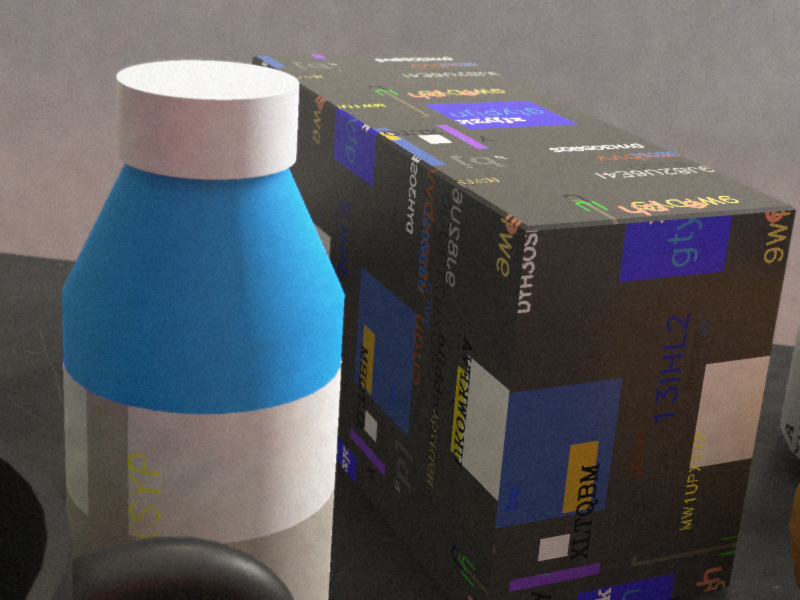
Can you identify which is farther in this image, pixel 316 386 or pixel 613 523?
pixel 613 523

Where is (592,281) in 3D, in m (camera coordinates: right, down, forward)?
(0.038, -0.004, 0.269)

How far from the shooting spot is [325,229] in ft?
1.167

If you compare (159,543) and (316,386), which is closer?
(159,543)

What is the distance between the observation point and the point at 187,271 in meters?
0.217

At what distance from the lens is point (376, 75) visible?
1.253 feet

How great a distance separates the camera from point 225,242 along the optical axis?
0.715ft

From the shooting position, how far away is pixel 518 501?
0.282 metres

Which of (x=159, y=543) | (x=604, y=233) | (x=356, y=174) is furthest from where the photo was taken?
(x=356, y=174)

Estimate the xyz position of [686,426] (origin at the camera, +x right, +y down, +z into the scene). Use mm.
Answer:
(62, 27, 294)

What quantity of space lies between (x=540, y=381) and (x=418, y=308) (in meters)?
0.044

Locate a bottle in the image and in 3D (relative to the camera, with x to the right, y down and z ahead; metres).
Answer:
(205, 330), at (-0.031, 0.005, 0.216)

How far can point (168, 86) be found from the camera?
0.218 meters

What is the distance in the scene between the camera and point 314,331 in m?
0.226

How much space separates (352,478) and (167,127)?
0.160 meters

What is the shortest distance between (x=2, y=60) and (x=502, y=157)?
41.1 centimetres

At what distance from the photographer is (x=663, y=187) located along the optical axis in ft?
0.956

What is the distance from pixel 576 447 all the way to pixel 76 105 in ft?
1.417
